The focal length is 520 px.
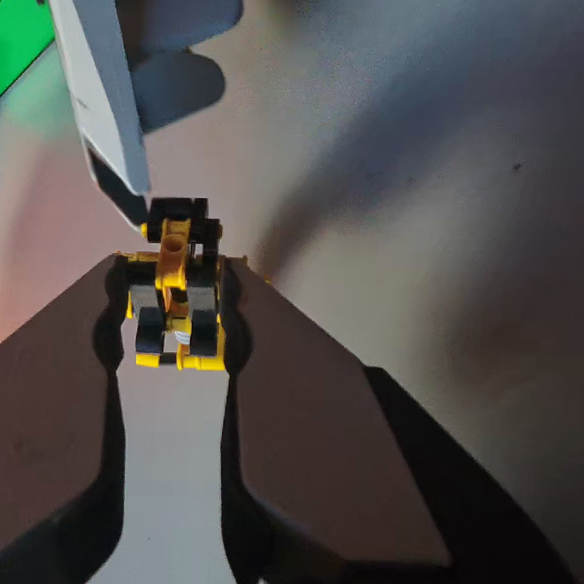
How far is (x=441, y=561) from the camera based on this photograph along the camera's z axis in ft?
0.223

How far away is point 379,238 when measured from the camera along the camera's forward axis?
0.175 meters

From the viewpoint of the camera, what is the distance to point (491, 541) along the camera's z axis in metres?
0.072

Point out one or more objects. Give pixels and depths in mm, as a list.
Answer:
- small yellow-and-black lego model (177, 286): 136 mm
- grey table (562, 162): 153 mm

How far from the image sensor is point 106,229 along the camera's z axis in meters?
0.274

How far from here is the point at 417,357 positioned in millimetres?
155
